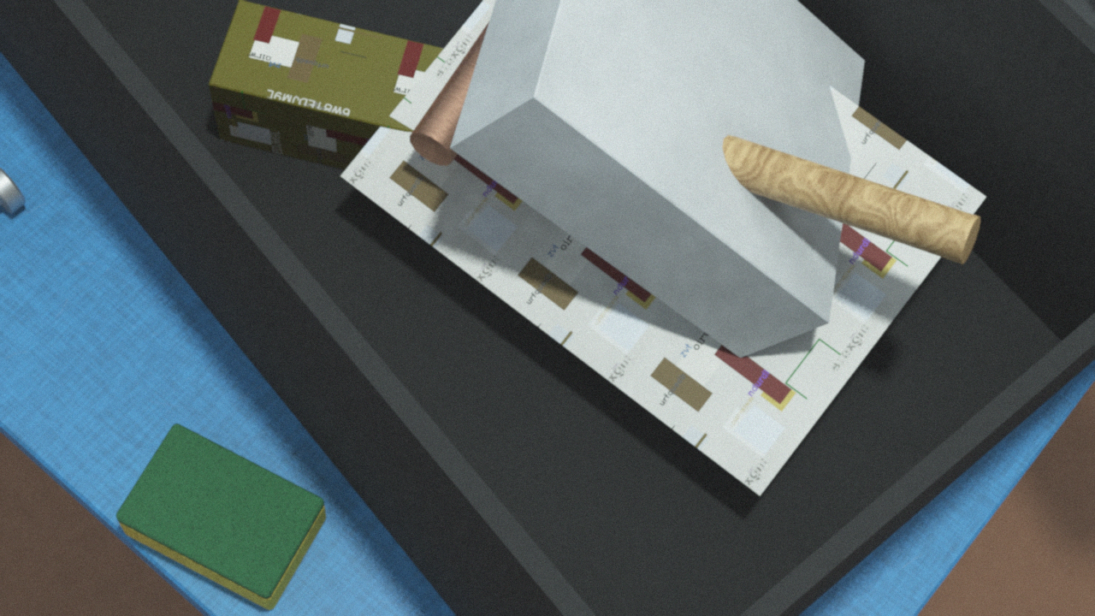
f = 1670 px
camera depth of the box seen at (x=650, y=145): 83 centimetres
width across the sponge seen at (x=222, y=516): 6 centimetres
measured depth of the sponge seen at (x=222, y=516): 90 centimetres
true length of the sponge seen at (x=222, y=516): 10 centimetres
